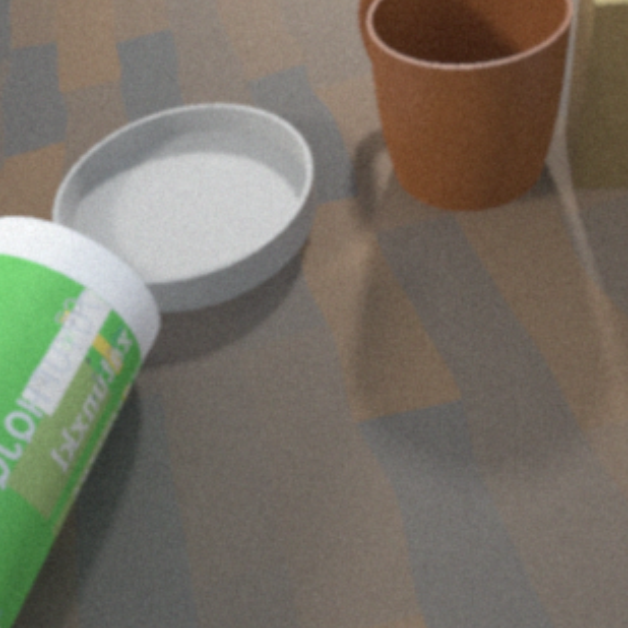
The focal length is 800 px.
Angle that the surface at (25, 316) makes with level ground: 30°
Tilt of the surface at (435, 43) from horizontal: 87°
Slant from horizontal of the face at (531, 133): 86°
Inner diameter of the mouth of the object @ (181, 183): 10.3 centimeters
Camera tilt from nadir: 40°
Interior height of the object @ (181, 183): 1.3 centimeters
